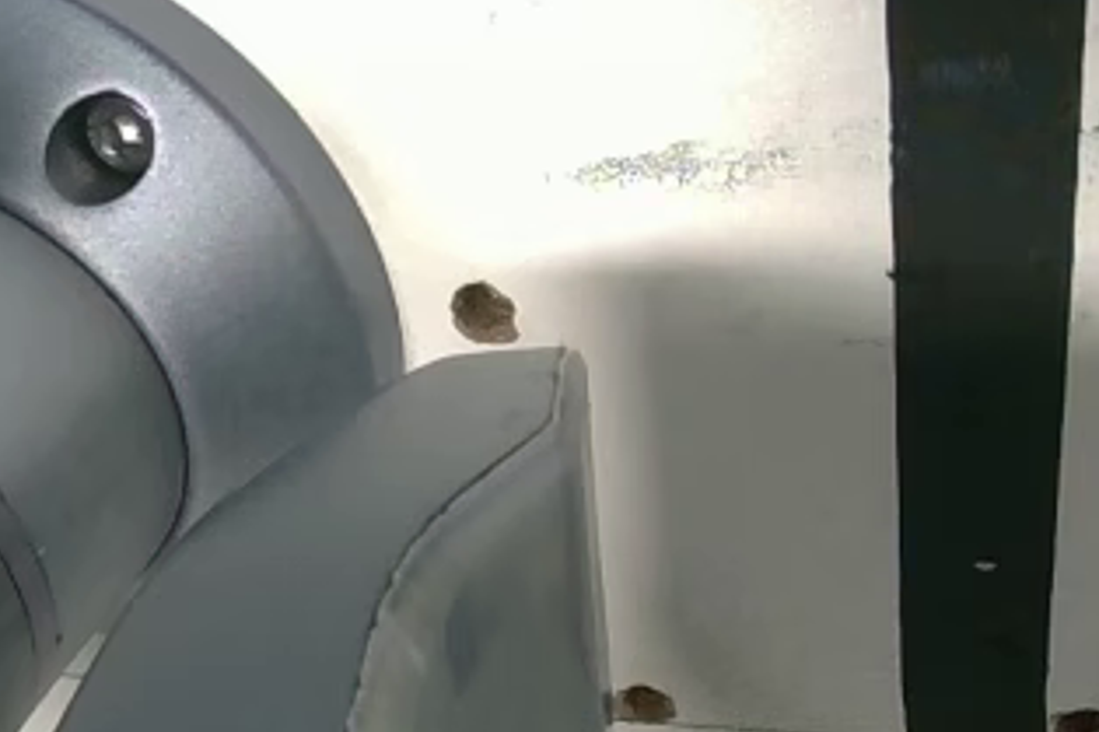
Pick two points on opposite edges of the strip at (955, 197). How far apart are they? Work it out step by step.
True size: about 2.0 cm
Opposite edges: (890, 197), (1076, 197)
Size in the image = 1076 - 890 = 186 px
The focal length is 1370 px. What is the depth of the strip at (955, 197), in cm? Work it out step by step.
Depth = focal length * true size / size in the image = 1370 * 2.0 / 186 = 14.7 cm
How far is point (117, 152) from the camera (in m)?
0.163
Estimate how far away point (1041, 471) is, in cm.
17.2
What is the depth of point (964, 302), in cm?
16.1
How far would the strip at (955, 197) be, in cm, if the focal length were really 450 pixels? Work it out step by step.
Depth = focal length * true size / size in the image = 450 * 2.0 / 186 = 4.8 cm
